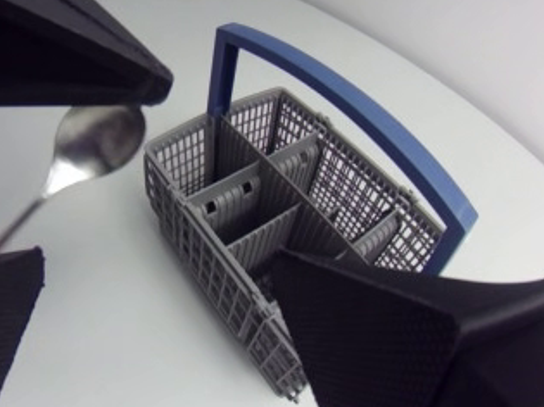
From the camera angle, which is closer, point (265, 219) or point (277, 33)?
point (265, 219)

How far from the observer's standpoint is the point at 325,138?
35.2 centimetres

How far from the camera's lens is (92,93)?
0.104m

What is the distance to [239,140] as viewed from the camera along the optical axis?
322 millimetres

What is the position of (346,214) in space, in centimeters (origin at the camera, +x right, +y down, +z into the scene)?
(7.1, 1.2, 37.2)

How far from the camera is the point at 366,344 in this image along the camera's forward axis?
0.068 m

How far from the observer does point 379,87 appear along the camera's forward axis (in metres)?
0.594

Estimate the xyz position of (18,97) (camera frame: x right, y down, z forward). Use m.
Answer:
(-0.075, -0.031, 0.097)

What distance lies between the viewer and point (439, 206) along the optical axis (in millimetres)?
181

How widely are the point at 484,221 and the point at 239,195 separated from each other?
337mm

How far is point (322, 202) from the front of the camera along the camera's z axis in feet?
1.301

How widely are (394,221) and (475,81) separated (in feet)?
1.454

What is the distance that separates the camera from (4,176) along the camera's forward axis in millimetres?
391

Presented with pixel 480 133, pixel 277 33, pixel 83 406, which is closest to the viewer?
pixel 83 406

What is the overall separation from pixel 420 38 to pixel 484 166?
26.5 centimetres

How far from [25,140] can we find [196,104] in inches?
9.31

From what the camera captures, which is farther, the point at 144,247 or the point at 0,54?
the point at 144,247

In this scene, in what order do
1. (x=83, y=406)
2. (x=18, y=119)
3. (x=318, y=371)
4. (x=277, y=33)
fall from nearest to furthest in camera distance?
(x=318, y=371), (x=83, y=406), (x=18, y=119), (x=277, y=33)

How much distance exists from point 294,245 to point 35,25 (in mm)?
272

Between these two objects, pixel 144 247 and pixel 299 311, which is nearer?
pixel 299 311

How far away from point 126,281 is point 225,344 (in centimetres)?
11.0

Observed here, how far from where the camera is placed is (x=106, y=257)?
14.08 inches

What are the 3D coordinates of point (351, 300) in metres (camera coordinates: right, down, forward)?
(0.016, 0.019, 0.074)
